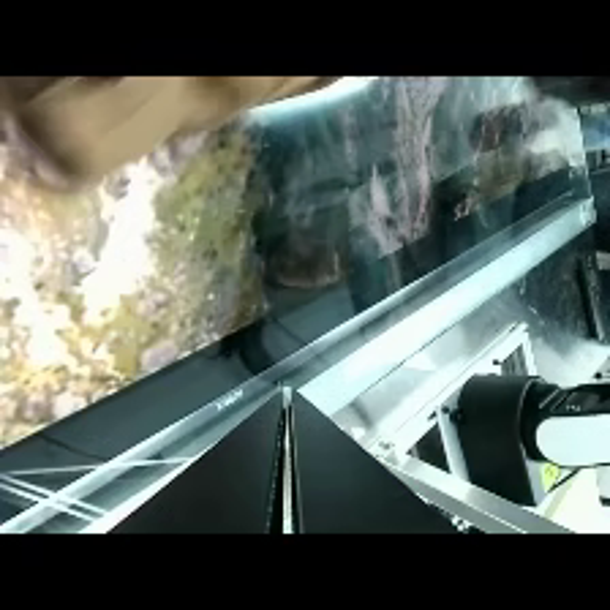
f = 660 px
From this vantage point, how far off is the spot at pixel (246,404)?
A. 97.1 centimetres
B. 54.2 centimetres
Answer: B
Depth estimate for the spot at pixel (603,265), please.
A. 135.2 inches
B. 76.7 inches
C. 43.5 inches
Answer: C
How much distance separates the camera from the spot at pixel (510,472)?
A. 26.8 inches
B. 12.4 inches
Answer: A
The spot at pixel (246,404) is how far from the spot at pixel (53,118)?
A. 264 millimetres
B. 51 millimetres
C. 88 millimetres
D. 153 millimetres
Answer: A
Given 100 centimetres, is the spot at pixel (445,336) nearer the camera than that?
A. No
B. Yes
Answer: B
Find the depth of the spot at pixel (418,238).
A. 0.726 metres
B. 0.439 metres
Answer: A
